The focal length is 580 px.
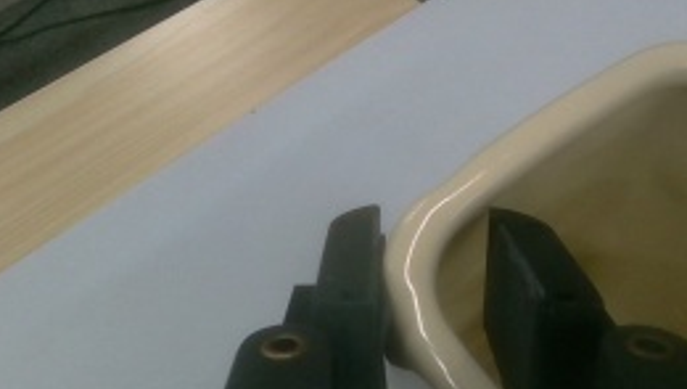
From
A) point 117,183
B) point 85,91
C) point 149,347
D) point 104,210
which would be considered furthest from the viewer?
point 85,91

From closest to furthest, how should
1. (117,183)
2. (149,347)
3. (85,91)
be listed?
(149,347) → (117,183) → (85,91)

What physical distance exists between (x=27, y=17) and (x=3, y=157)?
1186mm

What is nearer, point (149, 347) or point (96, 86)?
point (149, 347)

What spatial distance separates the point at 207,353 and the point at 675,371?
0.615 ft

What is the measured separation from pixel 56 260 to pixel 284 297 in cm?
9.7

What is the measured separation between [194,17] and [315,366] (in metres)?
0.315

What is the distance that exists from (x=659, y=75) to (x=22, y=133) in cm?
30.9

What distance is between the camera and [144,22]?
1.288 meters

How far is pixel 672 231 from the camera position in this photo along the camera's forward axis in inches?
4.50

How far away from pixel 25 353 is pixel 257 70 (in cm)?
17.9

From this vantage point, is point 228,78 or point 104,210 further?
point 228,78

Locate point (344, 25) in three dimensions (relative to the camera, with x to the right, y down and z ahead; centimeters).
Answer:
(0.1, -9.8, 33.7)

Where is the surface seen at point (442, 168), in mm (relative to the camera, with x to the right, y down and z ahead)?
(45, -12, 257)

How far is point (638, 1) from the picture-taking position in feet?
1.000

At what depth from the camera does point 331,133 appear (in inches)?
10.62

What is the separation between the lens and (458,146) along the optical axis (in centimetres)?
26.3

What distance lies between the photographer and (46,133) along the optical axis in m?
0.307

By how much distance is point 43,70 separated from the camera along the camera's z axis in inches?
48.44

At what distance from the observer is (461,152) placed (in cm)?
26.1

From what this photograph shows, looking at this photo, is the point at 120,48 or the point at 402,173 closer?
the point at 402,173

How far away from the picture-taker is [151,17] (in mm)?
1296

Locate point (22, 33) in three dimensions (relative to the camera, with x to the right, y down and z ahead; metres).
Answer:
(-0.683, -0.343, 1.283)
